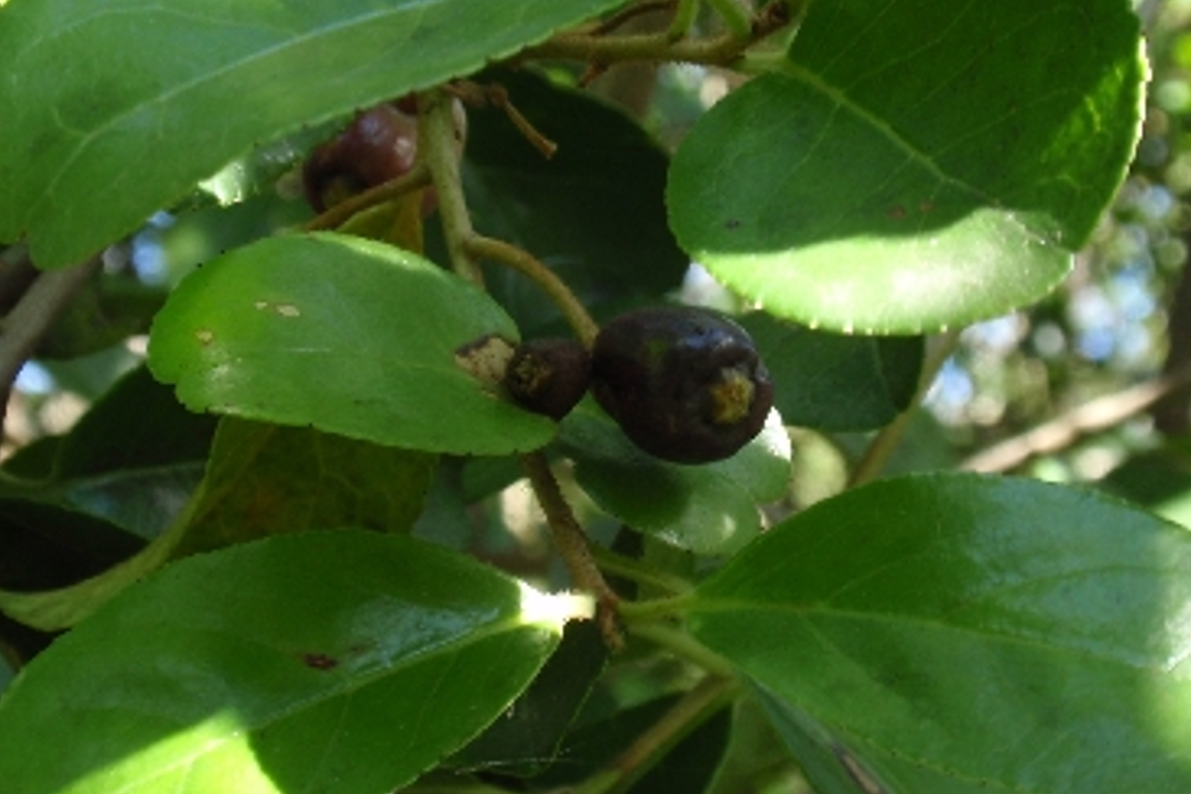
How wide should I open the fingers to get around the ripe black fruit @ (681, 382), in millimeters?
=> about 9 millimeters
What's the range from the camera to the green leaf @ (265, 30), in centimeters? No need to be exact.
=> about 14 centimeters
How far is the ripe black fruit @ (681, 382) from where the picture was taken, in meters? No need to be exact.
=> about 0.15 meters
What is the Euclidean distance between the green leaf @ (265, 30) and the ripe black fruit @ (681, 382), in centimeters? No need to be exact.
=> about 3 centimeters
